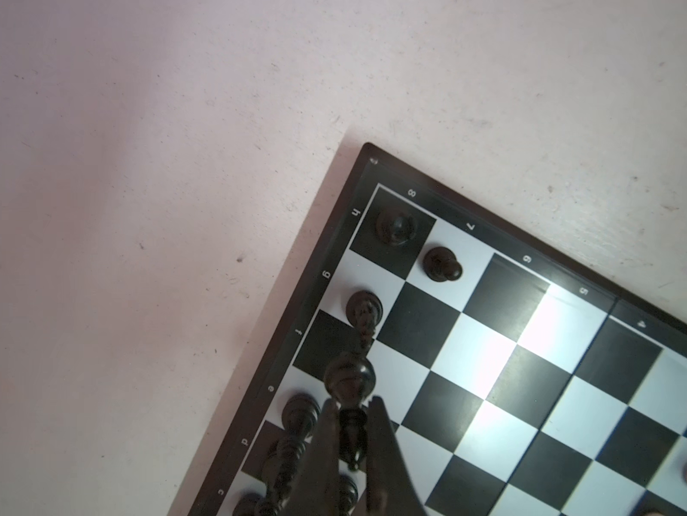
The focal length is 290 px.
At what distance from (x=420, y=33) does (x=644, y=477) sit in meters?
0.243

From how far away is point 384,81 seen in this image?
0.482ft

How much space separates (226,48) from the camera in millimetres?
149

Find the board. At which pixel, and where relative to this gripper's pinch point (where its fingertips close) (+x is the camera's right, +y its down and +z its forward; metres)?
(490, 357), offset (0.074, -0.003, 0.050)

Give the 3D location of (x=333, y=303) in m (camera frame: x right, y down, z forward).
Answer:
(-0.005, 0.021, 0.144)

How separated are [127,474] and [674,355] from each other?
12.20 inches

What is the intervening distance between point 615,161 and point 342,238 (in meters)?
0.147

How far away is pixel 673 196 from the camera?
0.484ft

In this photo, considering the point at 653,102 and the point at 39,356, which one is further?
the point at 39,356

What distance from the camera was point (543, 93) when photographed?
0.473 feet

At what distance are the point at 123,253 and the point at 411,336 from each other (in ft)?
0.541

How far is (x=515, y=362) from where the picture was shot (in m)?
0.145

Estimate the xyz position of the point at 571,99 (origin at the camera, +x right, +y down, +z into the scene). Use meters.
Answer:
(0.117, -0.076, 0.144)

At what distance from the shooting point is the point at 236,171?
0.156 meters

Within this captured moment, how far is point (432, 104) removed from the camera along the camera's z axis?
0.147 m

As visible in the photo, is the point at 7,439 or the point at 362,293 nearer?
the point at 362,293

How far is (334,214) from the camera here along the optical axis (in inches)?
5.53
